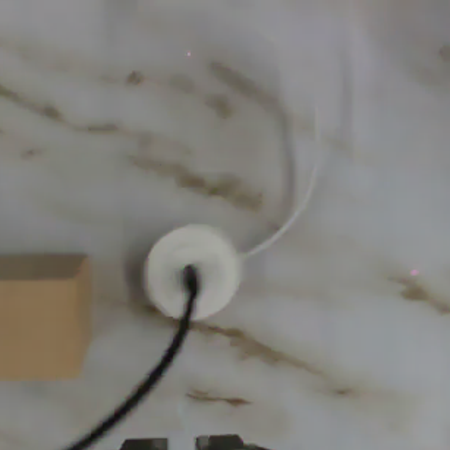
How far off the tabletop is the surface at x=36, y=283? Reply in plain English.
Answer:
It's 5.7 cm up.
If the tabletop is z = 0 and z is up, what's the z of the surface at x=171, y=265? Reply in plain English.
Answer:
It's 1.8 cm up.
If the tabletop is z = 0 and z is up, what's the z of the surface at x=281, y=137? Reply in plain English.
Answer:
It's 0.0 cm up.
